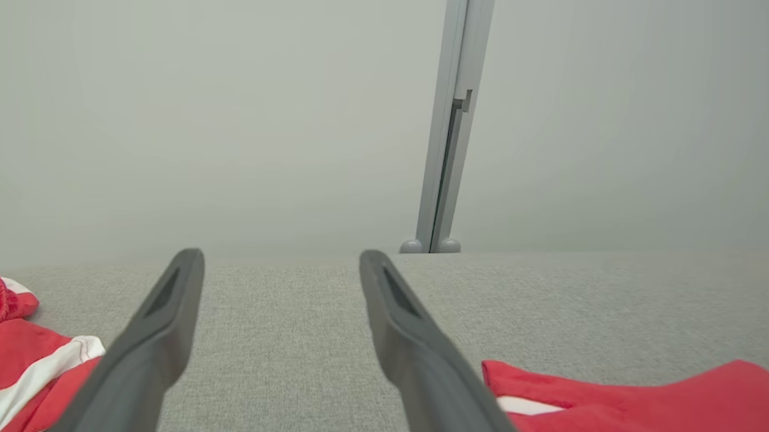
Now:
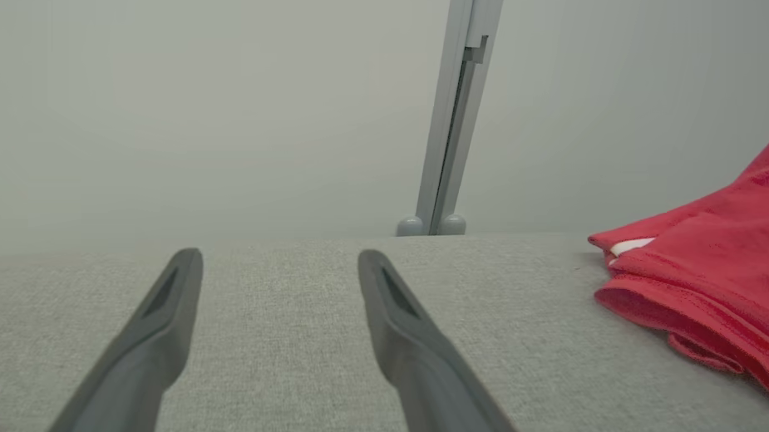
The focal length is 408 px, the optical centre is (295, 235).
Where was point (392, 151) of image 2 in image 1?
[394, 184]
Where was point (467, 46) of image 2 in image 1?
[455, 98]
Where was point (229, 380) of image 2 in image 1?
[263, 341]
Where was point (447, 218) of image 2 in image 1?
[444, 241]
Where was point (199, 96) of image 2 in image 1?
[234, 139]
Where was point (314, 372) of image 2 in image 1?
[319, 337]
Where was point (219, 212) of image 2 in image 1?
[247, 233]
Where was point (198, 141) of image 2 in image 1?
[231, 175]
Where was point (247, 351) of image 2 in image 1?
[274, 324]
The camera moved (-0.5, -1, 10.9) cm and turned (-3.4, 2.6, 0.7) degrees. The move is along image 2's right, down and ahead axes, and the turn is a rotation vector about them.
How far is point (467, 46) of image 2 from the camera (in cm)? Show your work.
Same point in image 1: (455, 98)
Lens distortion: small
Corrected for the turn = (455, 98) rotated by (3.4, -2.6, -0.7) degrees = (435, 71)
Disparity in x = 435 - 467 = -32 px
Pixels from centre = 435 - 295 = 140 px
Depth = (focal length × move right - pixels from centre × move ahead) / disparity = (408 × (-0.5) - 140 × 10.9) / (-32) = (-204 - 1526) / (-32) = -1730 / (-32) = 54.1 cm
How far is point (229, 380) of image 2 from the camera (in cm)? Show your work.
Same point in image 1: (263, 341)
Lens distortion: small
Corrected for the turn = (263, 341) rotated by (3.4, -2.6, -0.7) degrees = (246, 316)
Disparity in y = 316 - 380 = -64 px
Pixels from centre = 316 - 235 = 81 px
Depth = (focal length × move down - pixels from centre × move ahead) / disparity = (408 × (-1) - 81 × 10.9) / (-64) = (-408 - 882.9) / (-64) = -1290.9 / (-64) = 20.2 cm
